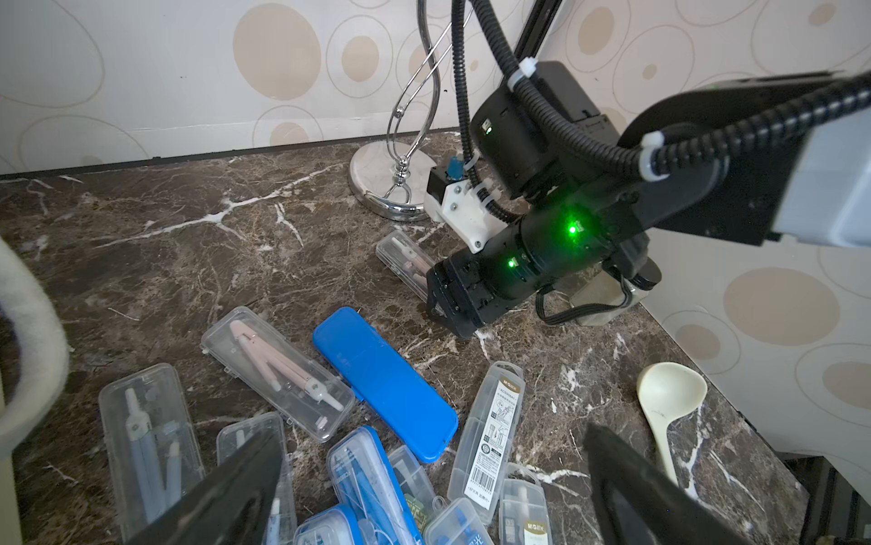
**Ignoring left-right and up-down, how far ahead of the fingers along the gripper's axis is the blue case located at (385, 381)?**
Looks like 14.9 cm.

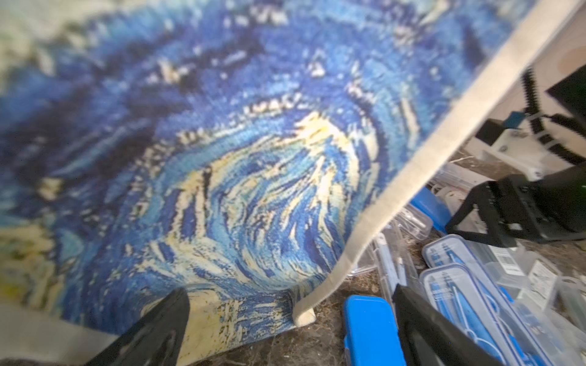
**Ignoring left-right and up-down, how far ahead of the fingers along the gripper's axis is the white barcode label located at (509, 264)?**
Looks like 11.9 cm.

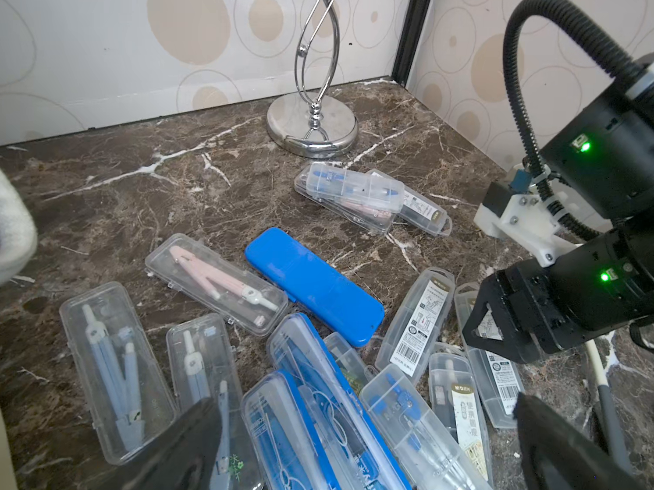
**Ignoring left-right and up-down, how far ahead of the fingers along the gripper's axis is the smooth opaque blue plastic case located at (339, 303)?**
Looks like 17.8 cm.

